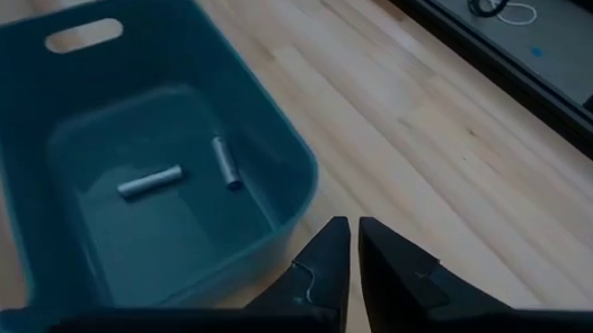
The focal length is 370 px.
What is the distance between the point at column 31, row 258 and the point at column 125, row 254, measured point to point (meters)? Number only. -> 0.056
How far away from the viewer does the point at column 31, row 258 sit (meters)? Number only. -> 0.180
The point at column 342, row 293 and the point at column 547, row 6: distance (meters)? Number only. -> 2.426
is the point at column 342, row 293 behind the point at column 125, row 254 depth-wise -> No
